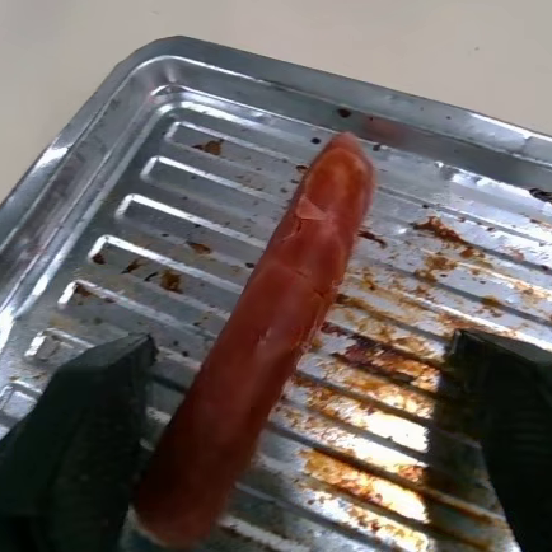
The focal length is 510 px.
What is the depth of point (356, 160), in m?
0.120
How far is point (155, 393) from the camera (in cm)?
10.9
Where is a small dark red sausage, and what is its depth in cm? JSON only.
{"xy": [267, 336], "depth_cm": 9.5}
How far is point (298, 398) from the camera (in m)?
0.106
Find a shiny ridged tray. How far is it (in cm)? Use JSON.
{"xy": [546, 243], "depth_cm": 12.4}
